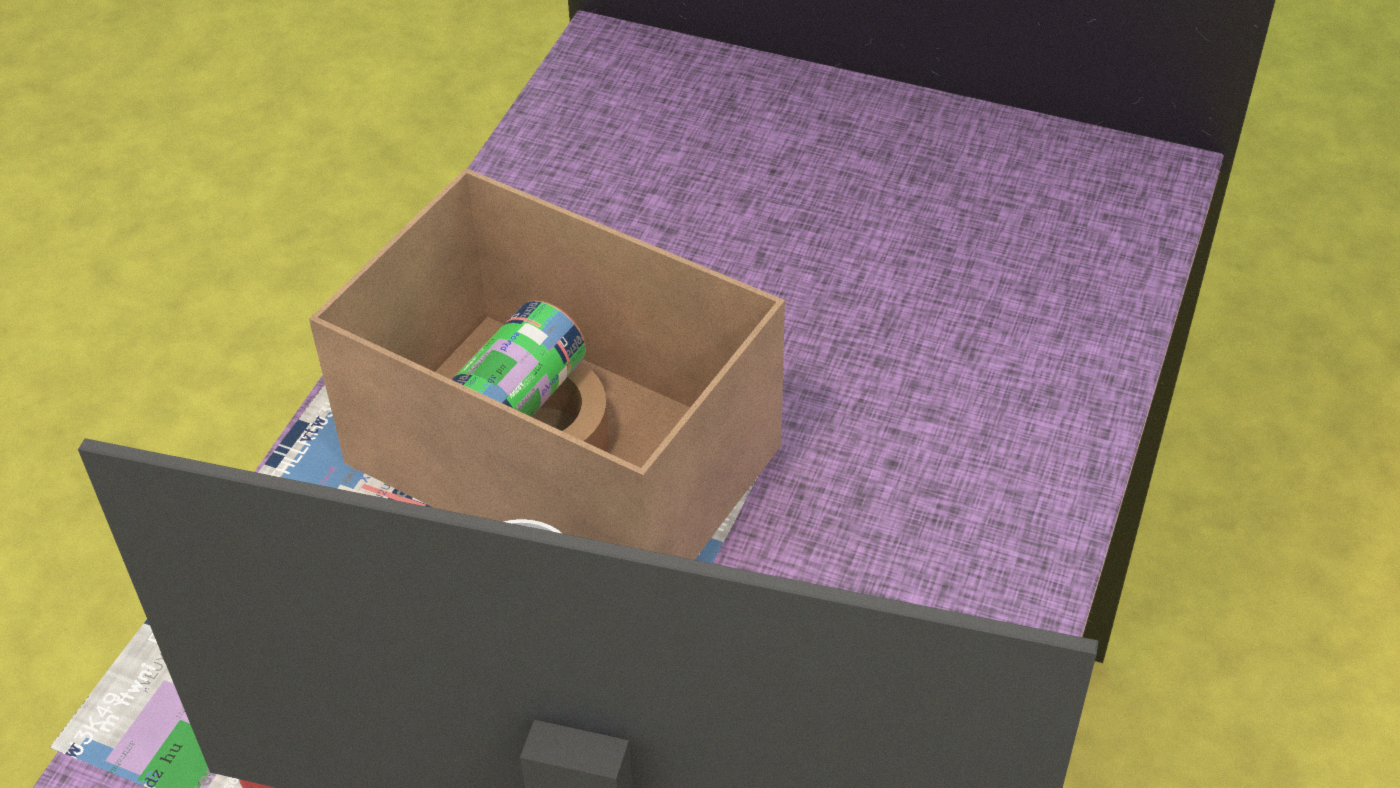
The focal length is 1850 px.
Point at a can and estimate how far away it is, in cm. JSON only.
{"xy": [526, 358], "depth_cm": 144.6}
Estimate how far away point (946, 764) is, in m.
0.96
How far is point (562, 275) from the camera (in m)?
1.53
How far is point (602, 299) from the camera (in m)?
1.52
